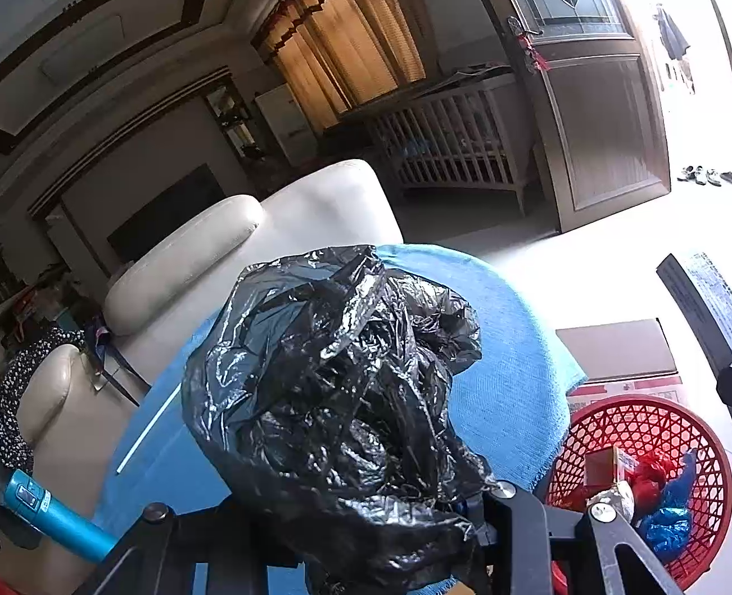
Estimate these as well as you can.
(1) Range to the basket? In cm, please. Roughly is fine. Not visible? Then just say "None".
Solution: Roughly 28 centimeters
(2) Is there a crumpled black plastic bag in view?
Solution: Yes
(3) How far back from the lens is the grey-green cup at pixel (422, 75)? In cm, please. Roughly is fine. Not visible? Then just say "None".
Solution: None
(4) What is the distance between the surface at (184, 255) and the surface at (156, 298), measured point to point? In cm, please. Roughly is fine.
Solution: Roughly 13 centimeters
